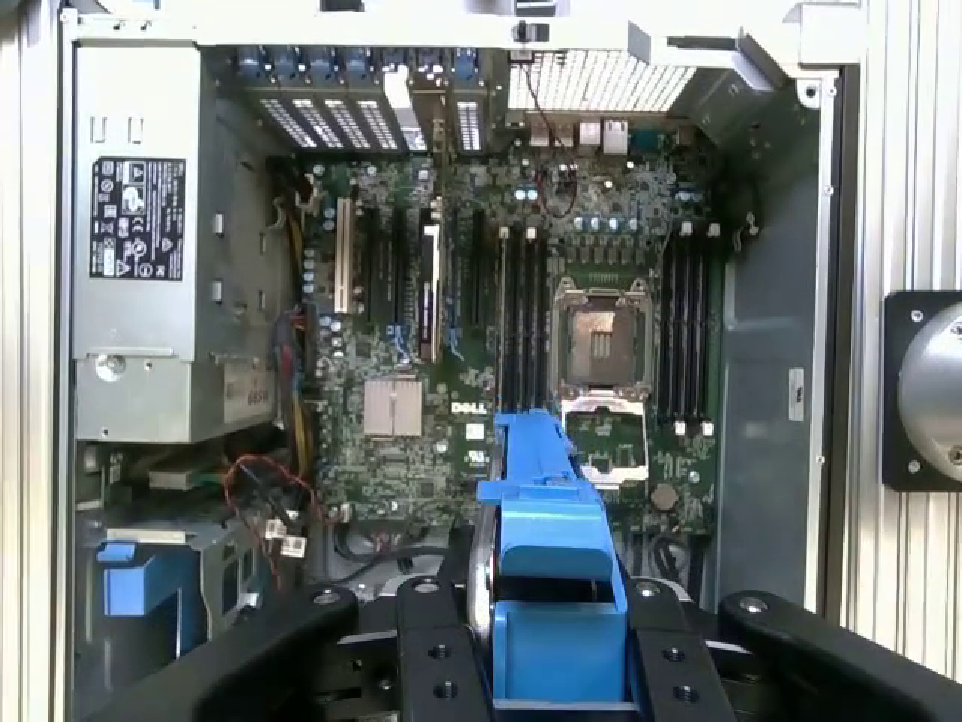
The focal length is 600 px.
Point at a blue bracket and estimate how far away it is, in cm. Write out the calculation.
Pixel: (559, 650)
Edge pixels: (497, 562), (615, 553)
Size in the image = sqrt((615 - 497)**2 + (562 - 553)**2) = 118 px
Real size ~ 2.1 cm
Depth = focal length * real size / size in the image = 600 * 2.1 / 118 = 10.7 cm
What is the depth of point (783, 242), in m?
0.370
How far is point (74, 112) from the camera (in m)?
0.311
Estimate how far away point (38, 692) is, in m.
0.319
